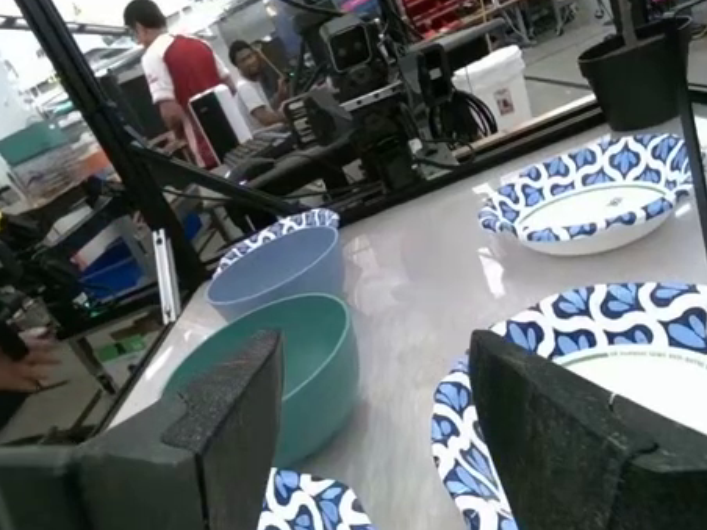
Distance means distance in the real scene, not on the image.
Straight-line distance, pixel (x=557, y=332) to pixel (x=224, y=444): 300 mm.
The z-distance from the camera to pixel (x=224, y=444) is 70 mm.
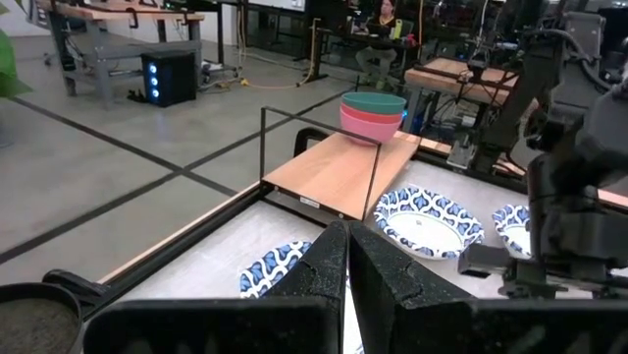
Straight-line distance, pixel (x=53, y=83) to pixel (x=340, y=17): 3380 mm.
The z-distance from the camera to pixel (x=529, y=335) is 36 mm.
